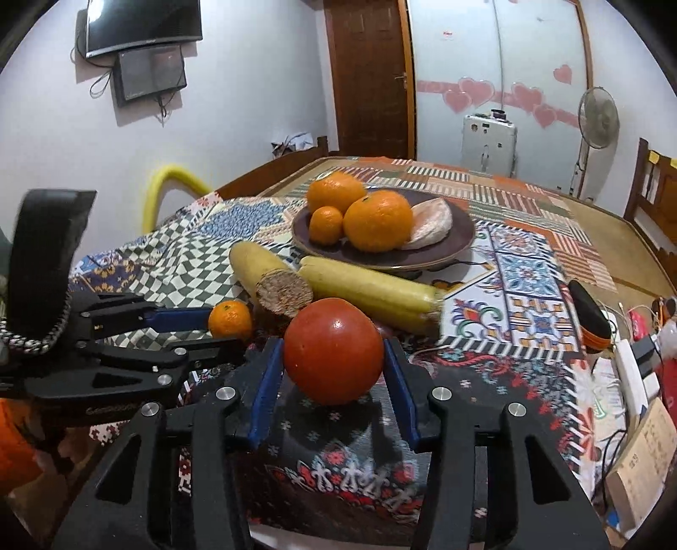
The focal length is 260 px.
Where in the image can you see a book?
(643,461)

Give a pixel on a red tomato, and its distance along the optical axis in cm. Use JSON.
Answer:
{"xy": [334, 350], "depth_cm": 10.3}

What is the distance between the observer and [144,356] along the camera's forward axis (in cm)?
10.6

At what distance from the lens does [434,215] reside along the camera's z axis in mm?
247

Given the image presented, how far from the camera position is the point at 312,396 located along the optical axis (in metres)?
0.111

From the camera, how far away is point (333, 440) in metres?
0.120

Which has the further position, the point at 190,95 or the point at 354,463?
the point at 190,95

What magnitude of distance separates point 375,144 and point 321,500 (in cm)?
293.7

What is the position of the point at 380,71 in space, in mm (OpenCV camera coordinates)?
(499, -2099, 1968)

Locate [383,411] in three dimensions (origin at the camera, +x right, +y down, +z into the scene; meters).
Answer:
(0.030, 0.072, 0.132)

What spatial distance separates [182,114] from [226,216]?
124.2cm

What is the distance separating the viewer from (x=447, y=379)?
0.468ft

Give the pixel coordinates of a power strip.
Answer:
(635,372)

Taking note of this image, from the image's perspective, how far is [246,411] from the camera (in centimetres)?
7.0

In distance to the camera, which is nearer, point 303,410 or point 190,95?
point 303,410

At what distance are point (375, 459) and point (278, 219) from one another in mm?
313

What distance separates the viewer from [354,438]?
12.0 centimetres

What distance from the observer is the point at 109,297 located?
0.486ft

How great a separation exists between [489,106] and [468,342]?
2.107m

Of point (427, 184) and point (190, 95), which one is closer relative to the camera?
point (427, 184)
